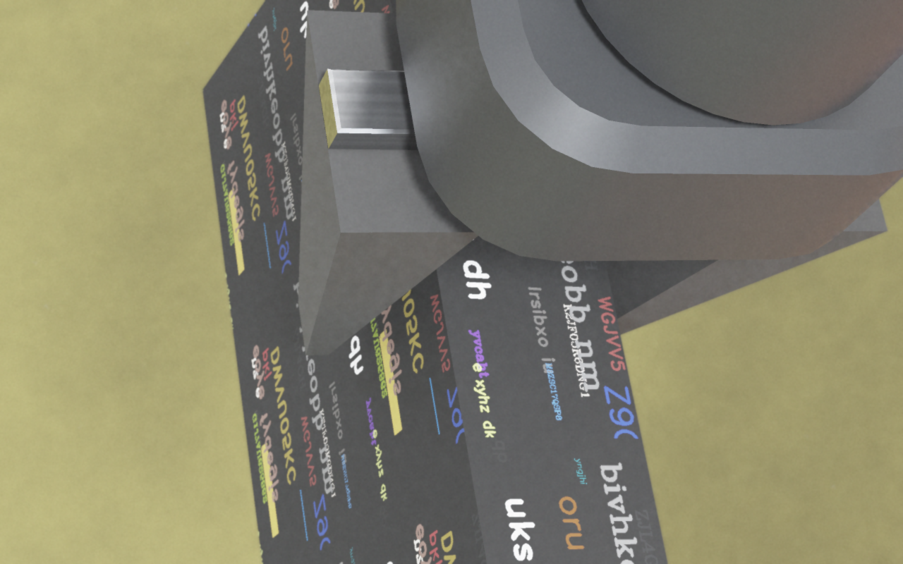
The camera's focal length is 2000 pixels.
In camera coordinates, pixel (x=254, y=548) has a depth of one thousand five hundred ninety-five millimetres.
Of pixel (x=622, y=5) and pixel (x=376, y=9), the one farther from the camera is pixel (x=376, y=9).
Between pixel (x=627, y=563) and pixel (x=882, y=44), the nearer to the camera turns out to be pixel (x=882, y=44).
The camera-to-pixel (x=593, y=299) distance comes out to three hundred seventy millimetres.
